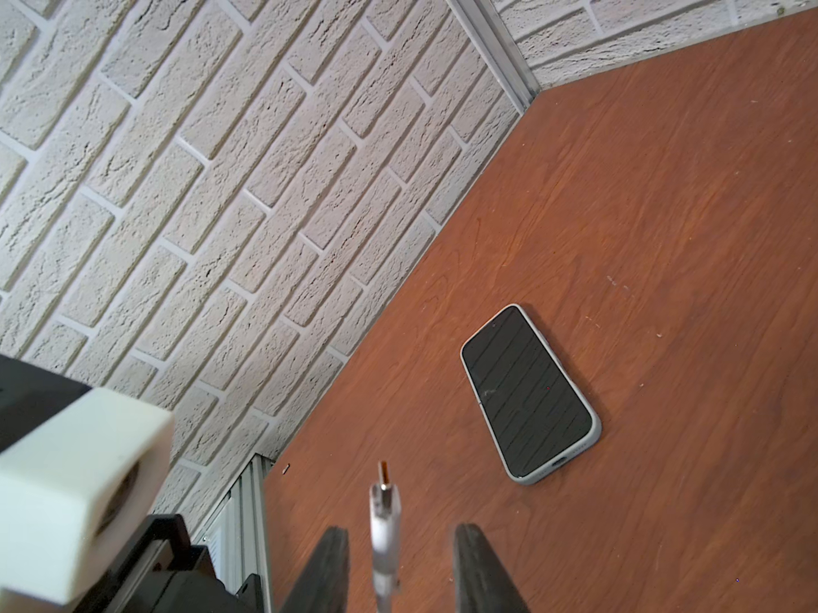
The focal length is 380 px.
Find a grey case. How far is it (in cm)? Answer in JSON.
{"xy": [528, 393], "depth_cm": 30.6}
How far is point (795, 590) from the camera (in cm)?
16.3
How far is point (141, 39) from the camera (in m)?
0.43
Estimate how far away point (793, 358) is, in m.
0.20
